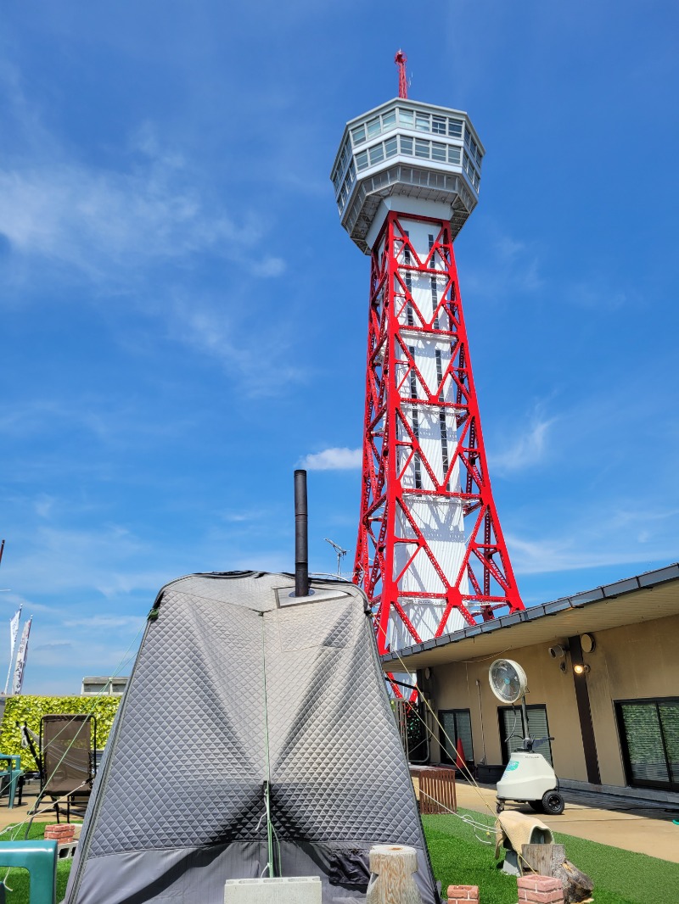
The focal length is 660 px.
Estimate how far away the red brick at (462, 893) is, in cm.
471.1
